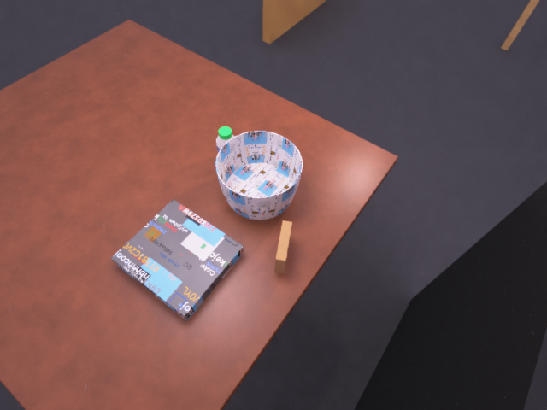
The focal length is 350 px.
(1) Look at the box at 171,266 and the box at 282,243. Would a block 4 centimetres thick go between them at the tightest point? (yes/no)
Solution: Yes
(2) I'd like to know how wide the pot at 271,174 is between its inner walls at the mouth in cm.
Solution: 18
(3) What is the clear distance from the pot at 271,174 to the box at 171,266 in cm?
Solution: 6
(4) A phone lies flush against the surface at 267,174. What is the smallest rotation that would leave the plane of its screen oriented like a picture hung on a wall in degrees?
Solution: 90
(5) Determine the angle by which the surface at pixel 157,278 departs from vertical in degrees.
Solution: 90
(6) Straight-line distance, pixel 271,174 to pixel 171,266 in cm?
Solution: 32
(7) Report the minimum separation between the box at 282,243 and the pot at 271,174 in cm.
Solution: 4
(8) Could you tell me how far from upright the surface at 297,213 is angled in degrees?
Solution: 90
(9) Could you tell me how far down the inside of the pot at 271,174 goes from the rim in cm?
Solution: 10
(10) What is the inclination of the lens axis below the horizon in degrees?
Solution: 57
